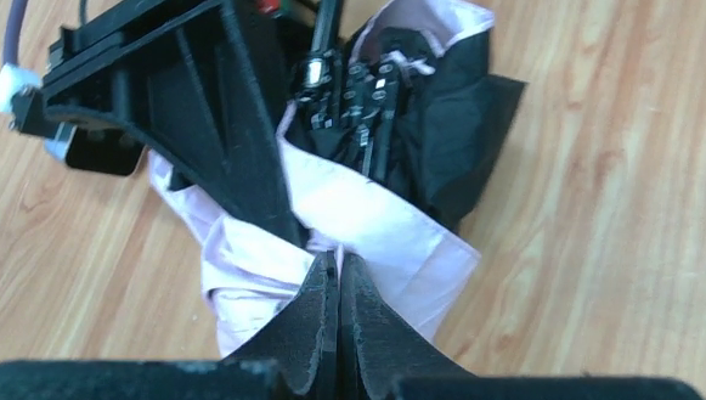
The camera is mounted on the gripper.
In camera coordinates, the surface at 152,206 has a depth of 0.276 m.
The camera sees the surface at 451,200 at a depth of 0.147 m.
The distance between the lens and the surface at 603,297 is 0.175 m.
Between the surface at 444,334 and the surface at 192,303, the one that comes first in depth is the surface at 444,334.
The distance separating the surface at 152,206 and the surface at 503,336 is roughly 0.189 m.
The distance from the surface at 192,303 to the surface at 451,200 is 0.149 m.
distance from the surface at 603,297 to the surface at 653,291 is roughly 0.015 m
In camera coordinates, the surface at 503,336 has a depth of 0.184 m.
